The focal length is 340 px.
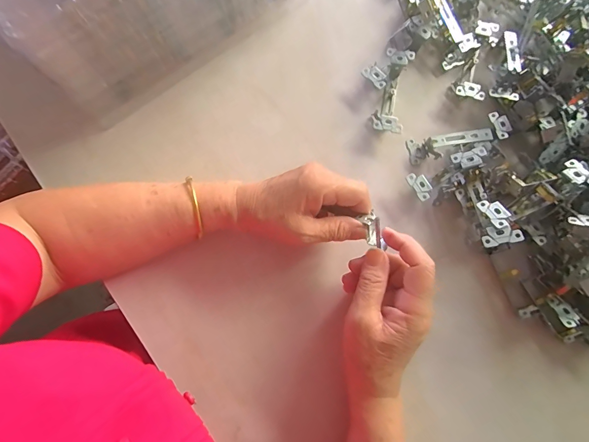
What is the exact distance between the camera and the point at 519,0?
417 mm

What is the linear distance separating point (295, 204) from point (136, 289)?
20.6 centimetres

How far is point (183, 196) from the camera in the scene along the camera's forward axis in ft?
1.079

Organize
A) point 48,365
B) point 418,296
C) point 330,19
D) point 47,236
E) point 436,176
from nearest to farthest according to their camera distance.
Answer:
point 48,365
point 418,296
point 47,236
point 436,176
point 330,19

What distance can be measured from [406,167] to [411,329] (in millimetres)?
195

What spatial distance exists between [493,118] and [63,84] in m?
0.465

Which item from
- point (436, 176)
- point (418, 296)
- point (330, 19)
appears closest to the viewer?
point (418, 296)

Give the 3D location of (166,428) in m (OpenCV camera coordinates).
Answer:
(-0.090, 0.147, 0.238)

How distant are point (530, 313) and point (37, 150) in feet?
1.884

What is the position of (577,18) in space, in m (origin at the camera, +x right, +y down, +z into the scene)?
(0.314, -0.225, 0.374)

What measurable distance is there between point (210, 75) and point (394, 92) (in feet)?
0.772

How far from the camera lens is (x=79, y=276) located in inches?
13.85

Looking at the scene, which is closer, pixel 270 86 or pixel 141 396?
pixel 141 396

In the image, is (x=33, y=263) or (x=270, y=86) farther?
(x=270, y=86)

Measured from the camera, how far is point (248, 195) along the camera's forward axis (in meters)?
0.323

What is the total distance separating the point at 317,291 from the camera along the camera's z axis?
366 mm

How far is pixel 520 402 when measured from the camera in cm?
34.0

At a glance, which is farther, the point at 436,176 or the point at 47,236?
the point at 436,176

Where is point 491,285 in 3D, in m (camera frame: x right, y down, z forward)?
(0.211, 0.070, 0.362)

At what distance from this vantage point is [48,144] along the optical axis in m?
0.405

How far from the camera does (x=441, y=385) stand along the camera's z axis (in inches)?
13.53

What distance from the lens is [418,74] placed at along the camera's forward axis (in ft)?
1.390

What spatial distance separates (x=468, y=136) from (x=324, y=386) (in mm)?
311
